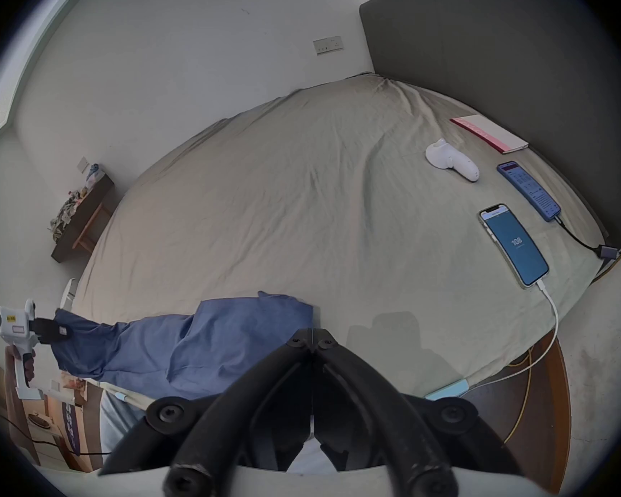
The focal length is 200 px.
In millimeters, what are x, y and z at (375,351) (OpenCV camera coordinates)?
(76, 121, 212)

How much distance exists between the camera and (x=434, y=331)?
0.202m

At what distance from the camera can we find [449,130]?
0.411 meters

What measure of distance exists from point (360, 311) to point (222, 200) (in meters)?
0.441

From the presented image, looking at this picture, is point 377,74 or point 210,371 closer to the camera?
point 210,371

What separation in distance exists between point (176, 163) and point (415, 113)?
1.181m

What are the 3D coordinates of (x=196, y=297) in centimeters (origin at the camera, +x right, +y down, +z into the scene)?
(-21.2, 9.2, 33.5)

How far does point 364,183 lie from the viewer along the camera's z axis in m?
0.377

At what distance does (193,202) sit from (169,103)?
1071 millimetres

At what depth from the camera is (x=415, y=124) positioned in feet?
1.525

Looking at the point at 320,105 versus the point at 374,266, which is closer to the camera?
the point at 374,266

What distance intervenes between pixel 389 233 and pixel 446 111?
0.563 meters

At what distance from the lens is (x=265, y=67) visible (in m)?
0.903

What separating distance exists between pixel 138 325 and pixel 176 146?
1.435 meters

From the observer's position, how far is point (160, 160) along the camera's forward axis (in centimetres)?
118.8

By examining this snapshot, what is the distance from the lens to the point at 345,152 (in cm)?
46.2

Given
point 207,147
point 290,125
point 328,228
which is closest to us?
point 328,228

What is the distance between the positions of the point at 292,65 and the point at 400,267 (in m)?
1.350

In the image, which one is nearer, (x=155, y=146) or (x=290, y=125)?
(x=290, y=125)

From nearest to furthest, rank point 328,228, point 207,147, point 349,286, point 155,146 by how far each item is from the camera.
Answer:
point 349,286 → point 328,228 → point 207,147 → point 155,146

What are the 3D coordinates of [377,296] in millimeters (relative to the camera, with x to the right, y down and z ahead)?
(86, 62, 251)

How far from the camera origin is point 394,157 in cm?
40.2

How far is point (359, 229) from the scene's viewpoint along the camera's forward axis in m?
0.320
